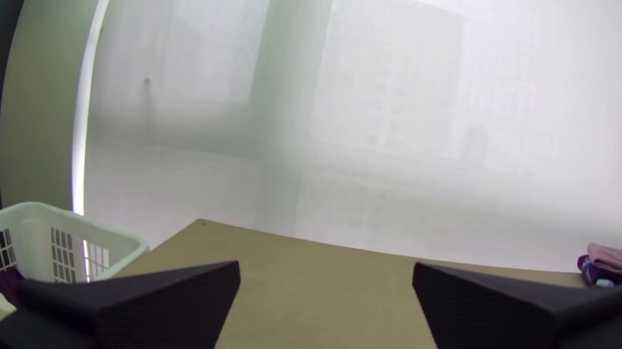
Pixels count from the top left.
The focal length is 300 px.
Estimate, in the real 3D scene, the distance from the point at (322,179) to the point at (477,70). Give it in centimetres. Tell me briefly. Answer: approx 41.4 cm
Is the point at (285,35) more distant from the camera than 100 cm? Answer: no
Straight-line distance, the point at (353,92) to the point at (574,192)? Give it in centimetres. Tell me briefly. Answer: About 63.7 cm.
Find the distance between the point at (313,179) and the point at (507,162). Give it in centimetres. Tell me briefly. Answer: Close to 43.3 cm.
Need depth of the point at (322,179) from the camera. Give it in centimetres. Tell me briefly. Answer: The point at (322,179) sits about 58.9 cm away.
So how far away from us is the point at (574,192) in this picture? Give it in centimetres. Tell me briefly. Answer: About 55.0 cm.
